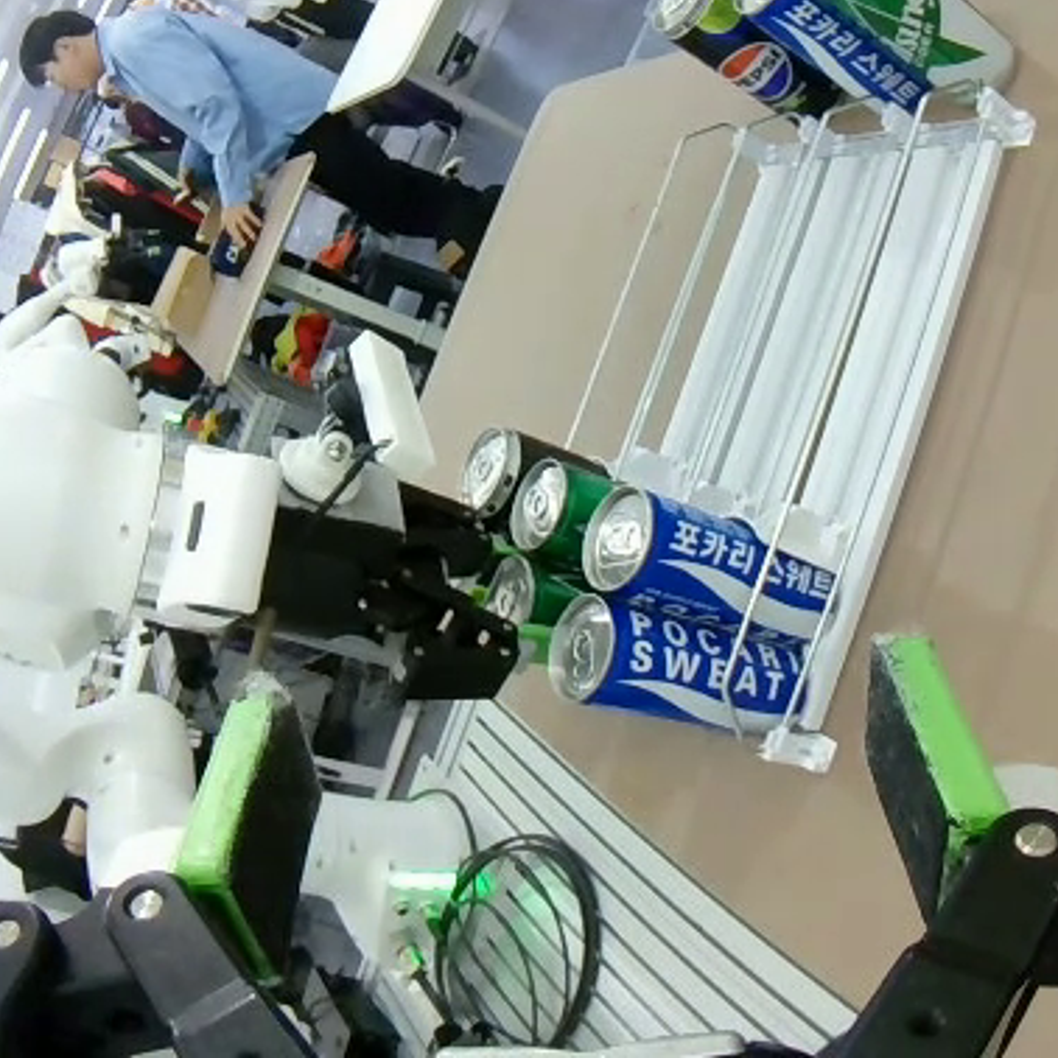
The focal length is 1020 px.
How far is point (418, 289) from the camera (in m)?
3.194
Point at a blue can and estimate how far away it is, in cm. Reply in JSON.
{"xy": [779, 1], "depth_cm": 55.5}
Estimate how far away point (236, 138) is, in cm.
227.5
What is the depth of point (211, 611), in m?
0.397
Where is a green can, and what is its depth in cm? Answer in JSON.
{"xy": [561, 496], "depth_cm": 52.9}
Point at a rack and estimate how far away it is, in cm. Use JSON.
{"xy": [785, 398], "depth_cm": 62.1}
